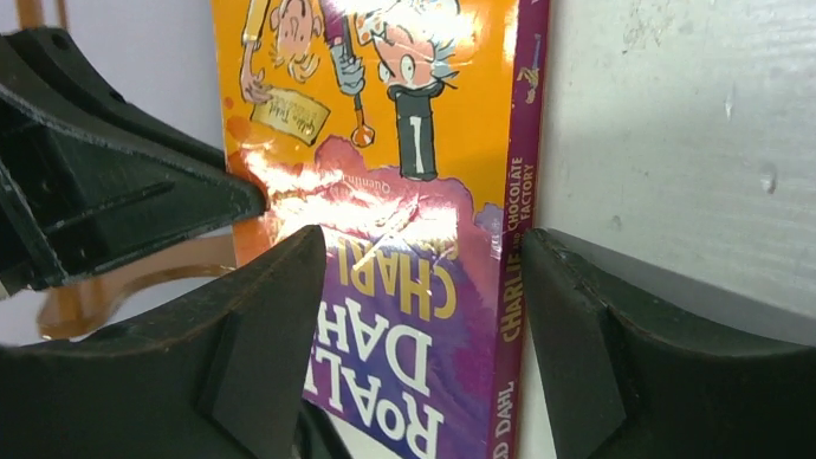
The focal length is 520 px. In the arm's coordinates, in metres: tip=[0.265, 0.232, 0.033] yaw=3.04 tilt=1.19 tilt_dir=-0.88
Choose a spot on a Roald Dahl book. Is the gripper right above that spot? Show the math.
Roald Dahl book: at (381, 0)
Going straight down, the gripper lands at: (452, 232)
Offset right in the picture ≈ -0.022 m
Offset up in the picture ≈ 0.069 m
Picture right, in the arm's axes = (cos(yaw), sin(yaw)) = (cos(3.04), sin(3.04)) = (-0.995, 0.101)
Picture up, in the arm's axes = (-sin(yaw), cos(yaw)) = (-0.101, -0.995)
Move = offset right × picture right + offset up × picture up = -0.022 × (-0.995, 0.101) + 0.069 × (-0.101, -0.995) = (0.015, -0.071) m
Goal = tip + move = (0.265, 0.232) + (0.015, -0.071) = (0.280, 0.161) m
Length of the move = √(0.015² + (-0.071)²) = 0.073 m
Lined up (within 0.02 m)? 0.073 ≥ 0.02, so no
